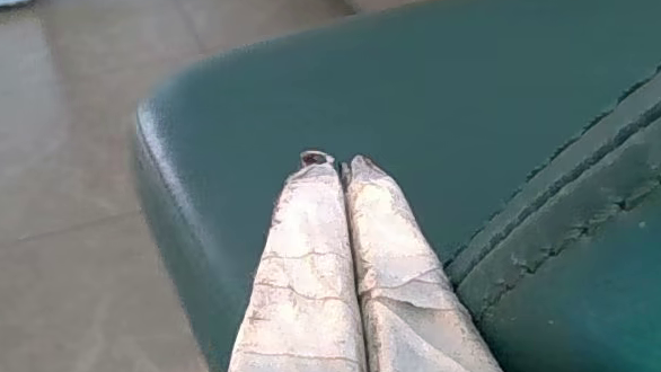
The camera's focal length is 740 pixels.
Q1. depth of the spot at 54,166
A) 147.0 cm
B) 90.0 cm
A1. A) 147.0 cm

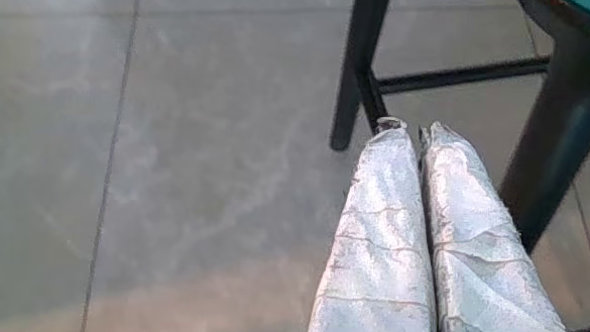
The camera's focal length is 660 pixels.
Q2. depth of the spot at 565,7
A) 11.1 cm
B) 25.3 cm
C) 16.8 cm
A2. B) 25.3 cm

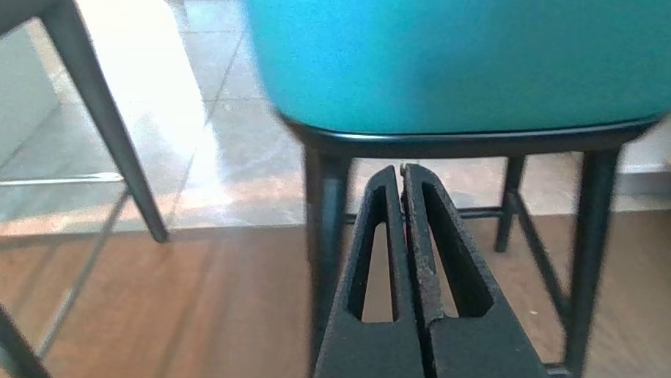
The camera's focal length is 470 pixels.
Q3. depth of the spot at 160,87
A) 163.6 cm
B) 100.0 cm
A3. A) 163.6 cm

